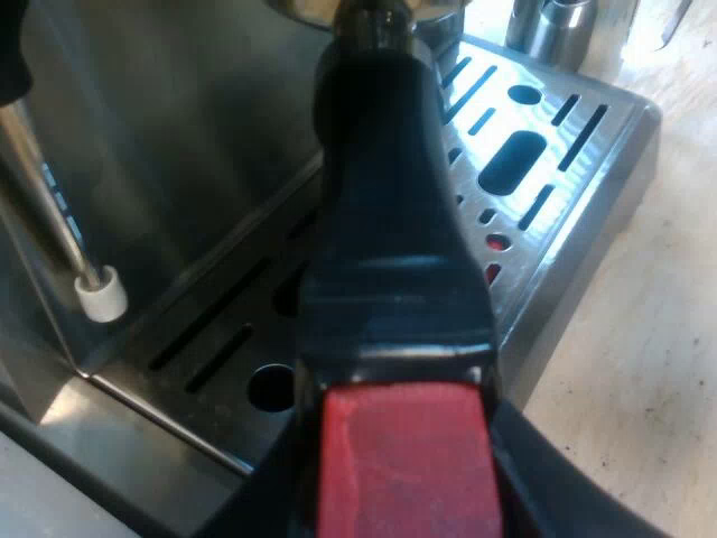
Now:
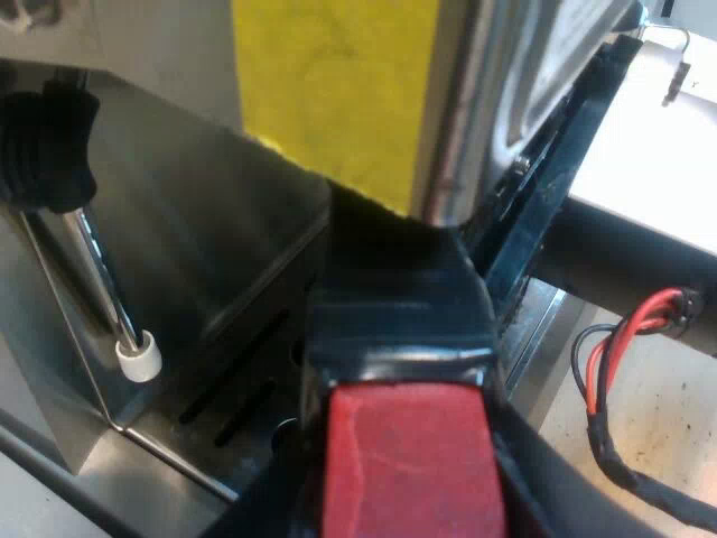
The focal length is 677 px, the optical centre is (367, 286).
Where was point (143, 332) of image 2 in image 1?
[105, 267]
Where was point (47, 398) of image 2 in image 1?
[0, 335]
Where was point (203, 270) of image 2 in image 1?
[173, 208]
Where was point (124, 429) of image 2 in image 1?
[90, 376]
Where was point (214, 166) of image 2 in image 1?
[179, 90]
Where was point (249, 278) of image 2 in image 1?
[226, 224]
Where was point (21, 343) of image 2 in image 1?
out of view
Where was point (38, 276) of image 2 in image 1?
out of view
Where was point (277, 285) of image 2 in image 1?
[257, 232]
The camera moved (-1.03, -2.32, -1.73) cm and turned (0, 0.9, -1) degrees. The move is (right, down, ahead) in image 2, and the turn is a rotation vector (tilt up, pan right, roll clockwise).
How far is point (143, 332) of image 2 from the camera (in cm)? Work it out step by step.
In image 1: (105, 267)
Lens distortion: small
Corrected for the turn = (105, 267) rotated by (0, -0.9, 1) degrees = (93, 262)
Shift in y = 262 − 332 = -70 px
Pixels from centre = 262 − 286 = -24 px
Depth = (focal length × move down − pixels from centre × move ahead) ÷ shift = (677 × (-2.32) − (-24) × (-1.73)) ÷ (-70) = (-1570.64 − 41.52) ÷ (-70) = -1612.16 ÷ (-70) = 23.0 cm
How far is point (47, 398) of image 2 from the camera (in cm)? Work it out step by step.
In image 1: (0, 335)
Lens distortion: small
Corrected for the turn = (0, 335) rotated by (0, -0.9, 1) degrees = (-15, 329)
Shift in y = 329 − 398 = -69 px
Pixels from centre = 329 − 286 = 43 px
Depth = (focal length × move down − pixels from centre × move ahead) ÷ shift = (677 × (-2.32) − 43 × (-1.73)) ÷ (-69) = (-1570.64 − (-74.39)) ÷ (-69) = -1496.25 ÷ (-69) = 21.7 cm
